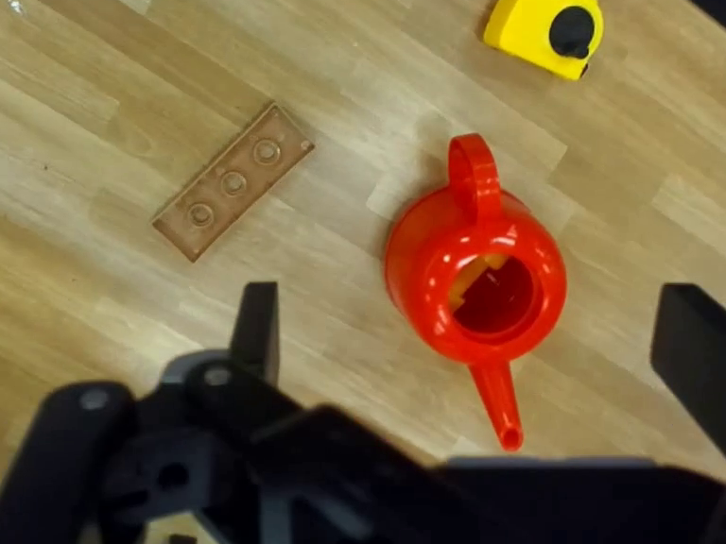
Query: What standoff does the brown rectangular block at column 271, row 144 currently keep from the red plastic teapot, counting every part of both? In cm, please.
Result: 7.3
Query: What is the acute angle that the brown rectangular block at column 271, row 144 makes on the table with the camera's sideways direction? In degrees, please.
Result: 44
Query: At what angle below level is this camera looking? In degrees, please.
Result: 71
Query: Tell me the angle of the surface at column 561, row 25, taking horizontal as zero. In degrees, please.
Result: 7
